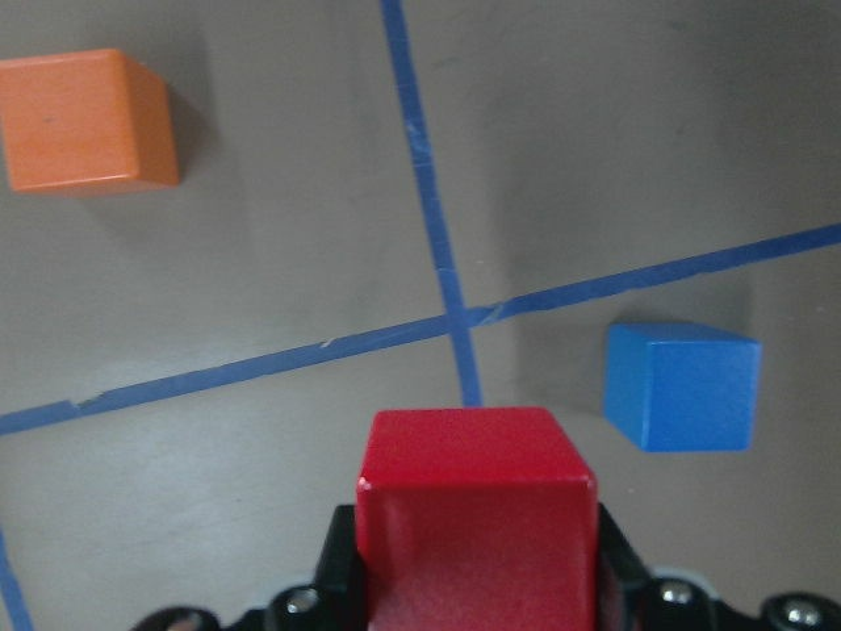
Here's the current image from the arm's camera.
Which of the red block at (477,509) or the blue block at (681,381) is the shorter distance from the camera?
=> the red block
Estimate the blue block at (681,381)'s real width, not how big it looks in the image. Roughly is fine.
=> 7 centimeters
